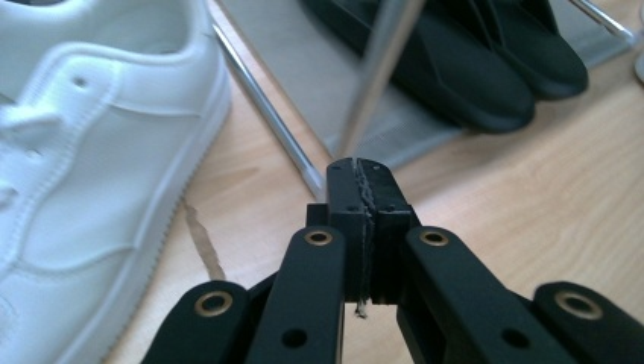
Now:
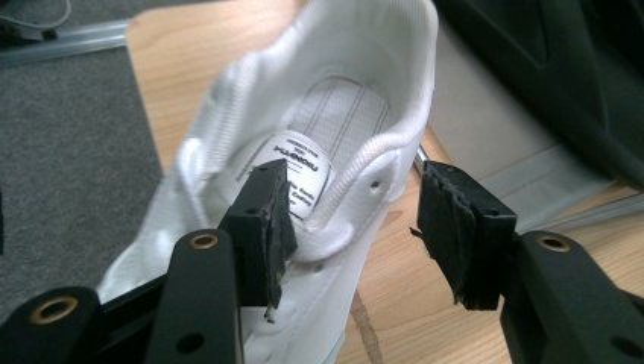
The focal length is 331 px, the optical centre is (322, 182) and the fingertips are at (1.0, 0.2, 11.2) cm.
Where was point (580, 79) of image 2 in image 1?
[410, 40]
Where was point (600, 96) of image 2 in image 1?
[427, 52]
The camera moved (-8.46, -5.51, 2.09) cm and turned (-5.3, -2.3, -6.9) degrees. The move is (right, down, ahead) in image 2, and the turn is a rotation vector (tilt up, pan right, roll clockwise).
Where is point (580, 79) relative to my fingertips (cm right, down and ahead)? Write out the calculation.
Match in image 1: (410, 40)
Lens distortion: small
With the camera's turn undone = (410, 40) rotated by (5.3, 2.3, 6.9) degrees = (448, 13)
Disparity in x = 448 - 580 = -132 px
Pixels from centre = 448 - 322 = 126 px
Depth = (focal length × move right - pixels from centre × move ahead) / disparity = (331 × (-8.46) - 126 × 2.09) / (-132) = (-2800.26 - 263.34) / (-132) = -3063.6 / (-132) = 23.2 cm
Right of the camera ≈ 18.4 cm
Down from the camera ≈ -7.3 cm
Offset = (right, down, depth) - fingertips = (18.4, -7.3, 23.2) - (1.0, 0.2, 11.2) = (17.4, -7.5, 12.0) cm
Between the fingers? no
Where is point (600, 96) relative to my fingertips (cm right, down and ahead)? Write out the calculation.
Match in image 1: (427, 52)
Lens distortion: small
With the camera's turn undone = (427, 52) rotated by (5.3, 2.3, 6.9) degrees = (464, 28)
Disparity in x = 464 - 600 = -136 px
Pixels from centre = 464 - 322 = 142 px
Depth = (focal length × move right - pixels from centre × move ahead) / disparity = (331 × (-8.46) - 142 × 2.09) / (-136) = (-2800.26 - 296.78) / (-136) = -3097.04 / (-136) = 22.8 cm
Right of the camera ≈ 19.4 cm
Down from the camera ≈ -6.0 cm
Offset = (right, down, depth) - fingertips = (19.4, -6.0, 22.8) - (1.0, 0.2, 11.2) = (18.4, -6.2, 11.6) cm
Between the fingers? no
